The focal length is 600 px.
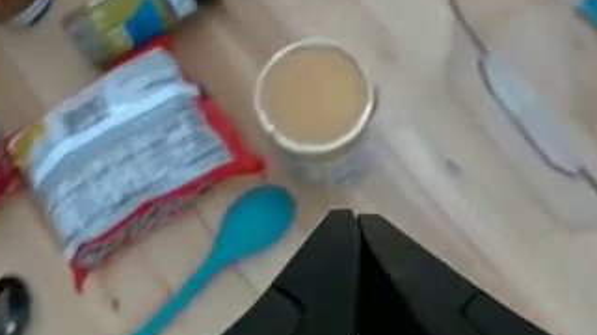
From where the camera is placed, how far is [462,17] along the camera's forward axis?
41.2 cm

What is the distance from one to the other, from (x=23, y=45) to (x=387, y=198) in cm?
28.5

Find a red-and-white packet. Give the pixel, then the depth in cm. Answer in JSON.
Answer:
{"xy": [125, 160], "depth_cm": 36.4}

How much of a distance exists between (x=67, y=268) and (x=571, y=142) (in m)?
0.336

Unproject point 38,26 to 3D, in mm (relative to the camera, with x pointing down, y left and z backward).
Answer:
(-104, 193, -441)

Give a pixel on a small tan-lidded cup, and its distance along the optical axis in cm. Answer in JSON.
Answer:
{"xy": [315, 97], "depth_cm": 29.2}

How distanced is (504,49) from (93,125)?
0.273 metres

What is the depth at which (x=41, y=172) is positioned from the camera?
37.3 cm

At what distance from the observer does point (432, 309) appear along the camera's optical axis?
70 millimetres

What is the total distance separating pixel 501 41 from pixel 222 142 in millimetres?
200

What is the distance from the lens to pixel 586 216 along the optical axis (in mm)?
376

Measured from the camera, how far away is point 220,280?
1.271 feet

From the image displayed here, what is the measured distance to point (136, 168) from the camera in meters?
0.363

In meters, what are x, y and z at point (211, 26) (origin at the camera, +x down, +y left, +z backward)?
(-0.101, 0.062, -0.428)

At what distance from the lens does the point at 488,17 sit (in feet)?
1.344

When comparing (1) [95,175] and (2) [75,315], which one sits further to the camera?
(2) [75,315]

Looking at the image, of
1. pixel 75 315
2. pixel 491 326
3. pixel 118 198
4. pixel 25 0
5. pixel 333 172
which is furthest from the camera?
pixel 25 0

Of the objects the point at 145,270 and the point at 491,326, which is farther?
the point at 145,270

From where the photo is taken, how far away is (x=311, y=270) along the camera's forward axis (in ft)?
0.264
